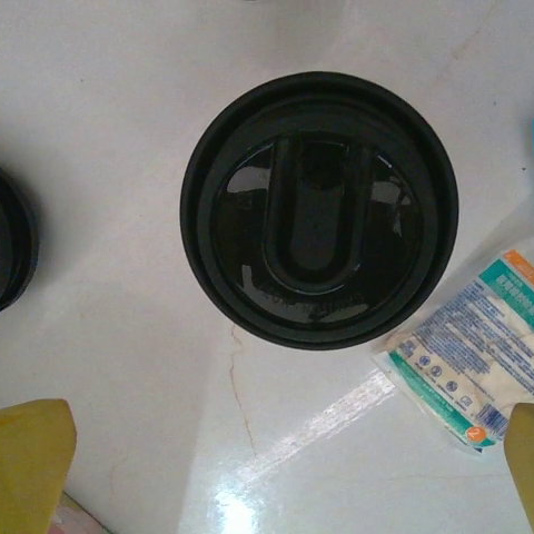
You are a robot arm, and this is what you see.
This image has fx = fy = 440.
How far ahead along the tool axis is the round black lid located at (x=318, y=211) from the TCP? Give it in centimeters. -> Looks like 4.9 centimeters.
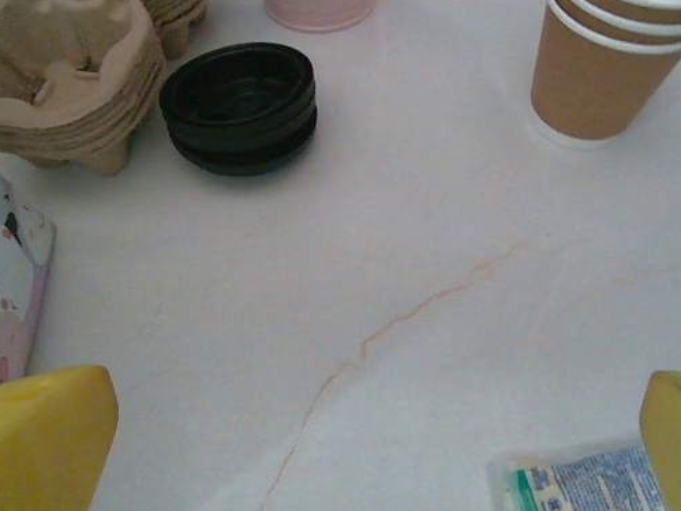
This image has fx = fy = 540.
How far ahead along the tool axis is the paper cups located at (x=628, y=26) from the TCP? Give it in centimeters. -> Looks like 19.7 centimeters.
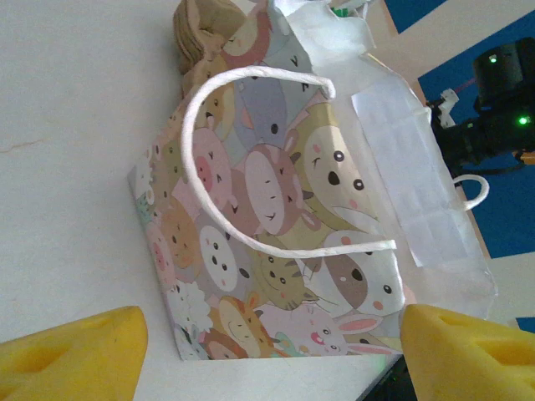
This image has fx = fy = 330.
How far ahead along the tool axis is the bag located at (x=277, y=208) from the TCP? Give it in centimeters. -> Looks like 10.1 centimeters.
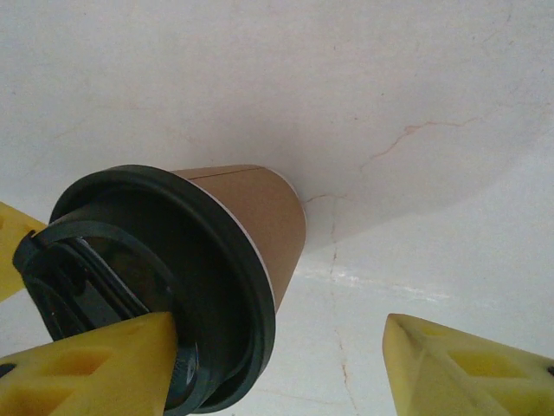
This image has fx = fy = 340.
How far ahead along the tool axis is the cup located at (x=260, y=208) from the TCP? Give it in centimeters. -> Looks like 4.5 centimeters.
